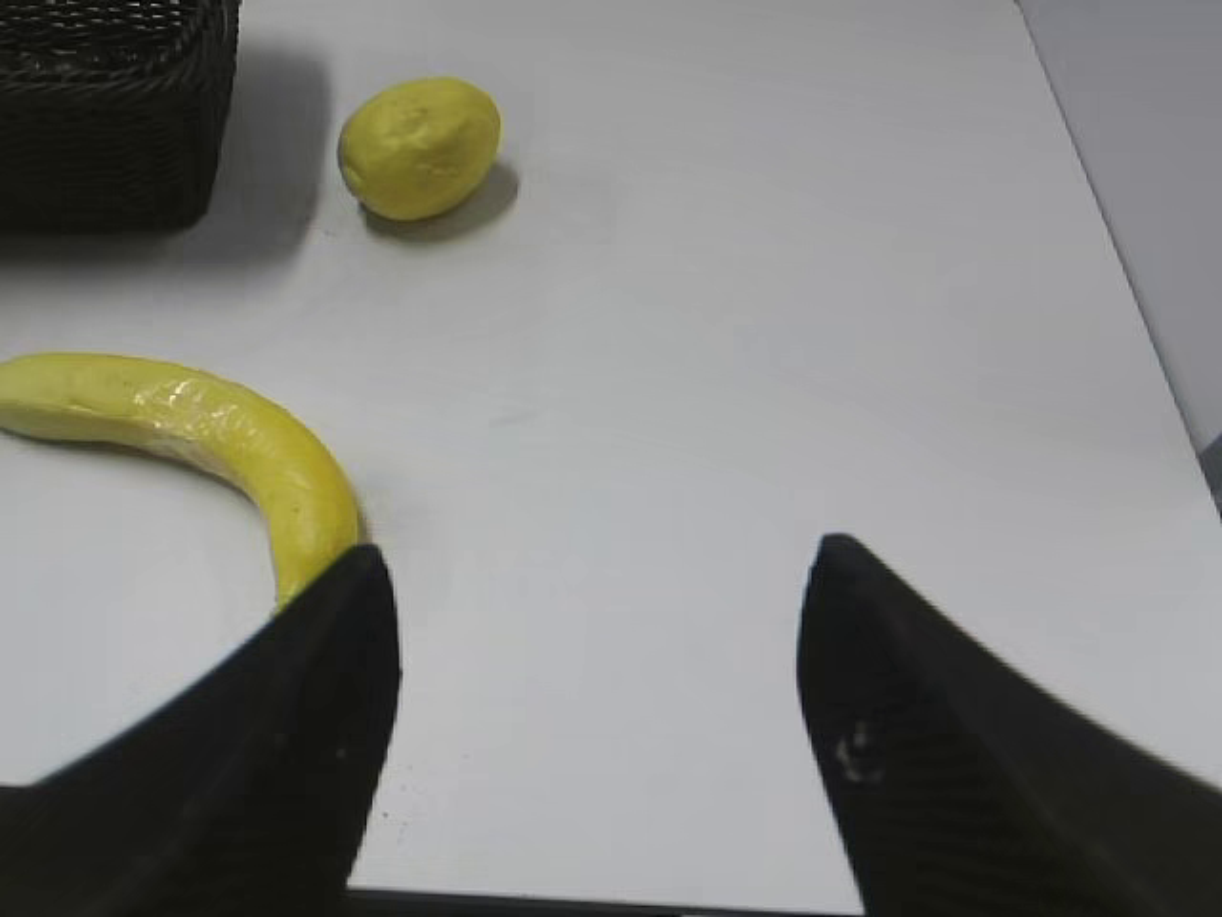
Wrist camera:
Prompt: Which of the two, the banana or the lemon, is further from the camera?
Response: lemon

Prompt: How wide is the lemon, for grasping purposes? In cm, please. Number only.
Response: 7.8

